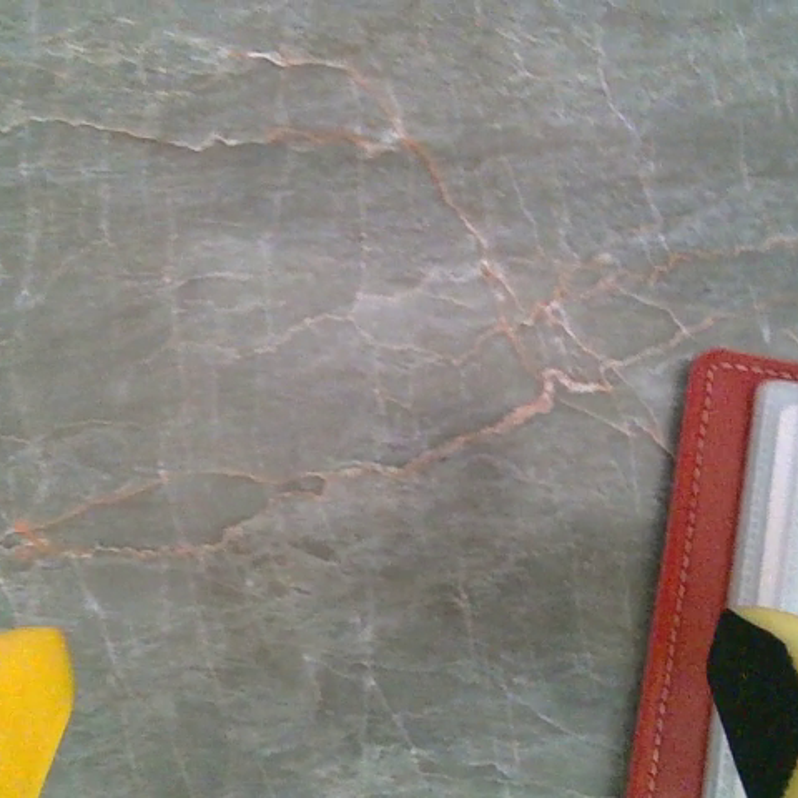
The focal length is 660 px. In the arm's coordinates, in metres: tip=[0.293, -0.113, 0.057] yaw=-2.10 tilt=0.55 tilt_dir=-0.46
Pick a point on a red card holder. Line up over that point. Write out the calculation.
Red card holder: pixel (670, 743)
Where the gripper would land: (400, 582)
Error right in the image: about 0.055 m
Error up in the image: about -0.033 m
Image right, in the arm's axes = (cos(yaw), sin(yaw)) = (cos(-2.10), sin(-2.10)) = (-0.505, -0.863)
Image up, in the arm's axes = (-sin(yaw), cos(yaw)) = (0.863, -0.505)
Move = error right * image right + error up * image up = 0.055 * (-0.505, -0.863) + (-0.033) * (0.863, -0.505) = (-0.056, -0.031) m
Target = tip + move = (0.293, -0.113) + (-0.056, -0.031) = (0.237, -0.144) m
Length of the move = sqrt((-0.056)^2 + (-0.031)^2) = 0.064 m
Lined up to begin with (within 0.02 m)? 0.064 >= 0.02, so no
